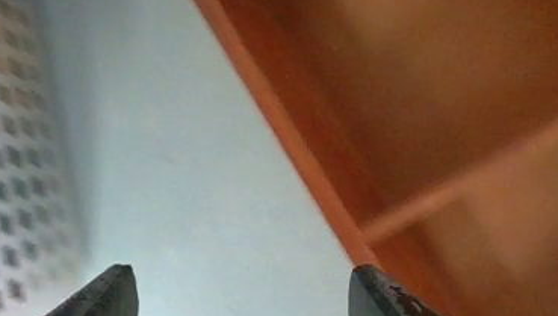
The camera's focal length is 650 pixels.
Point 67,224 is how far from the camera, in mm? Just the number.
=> 249
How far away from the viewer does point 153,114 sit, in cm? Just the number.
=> 24.8
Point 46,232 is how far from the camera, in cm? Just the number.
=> 22.1
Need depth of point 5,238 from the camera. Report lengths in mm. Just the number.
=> 182
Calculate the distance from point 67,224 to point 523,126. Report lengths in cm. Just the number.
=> 16.8
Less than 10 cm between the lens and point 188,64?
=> No.
